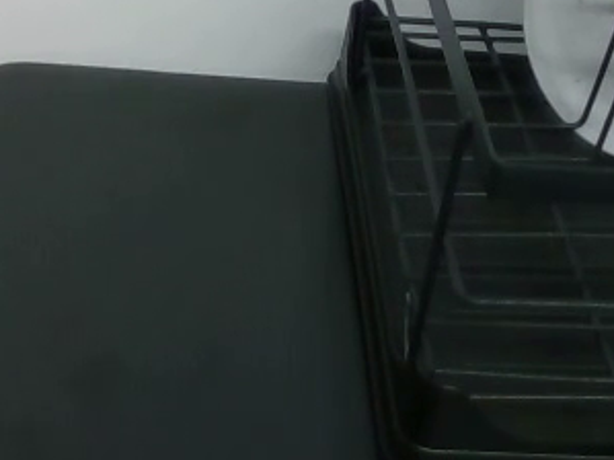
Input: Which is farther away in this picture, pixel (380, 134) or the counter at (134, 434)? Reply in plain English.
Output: Pixel (380, 134) sits farther back.
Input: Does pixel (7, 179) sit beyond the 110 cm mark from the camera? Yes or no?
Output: No
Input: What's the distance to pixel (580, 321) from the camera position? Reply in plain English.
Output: About 53.7 cm from the camera.
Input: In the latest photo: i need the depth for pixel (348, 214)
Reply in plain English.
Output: About 60.2 cm from the camera.
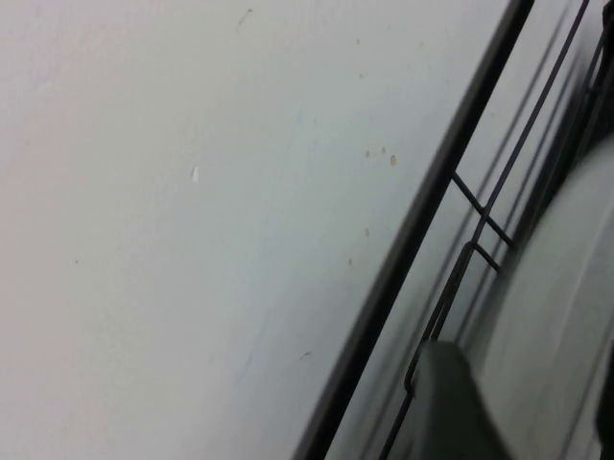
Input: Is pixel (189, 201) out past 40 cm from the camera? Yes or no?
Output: No
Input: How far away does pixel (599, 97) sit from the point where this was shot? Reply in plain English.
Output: Roughly 46.2 cm from the viewpoint.
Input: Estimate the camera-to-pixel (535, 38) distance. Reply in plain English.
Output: I'd say 44.3 cm.
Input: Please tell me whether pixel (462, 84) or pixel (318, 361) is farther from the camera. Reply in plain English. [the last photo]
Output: Looks like pixel (462, 84).
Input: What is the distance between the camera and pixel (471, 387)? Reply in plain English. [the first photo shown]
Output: Its depth is about 47.4 cm.
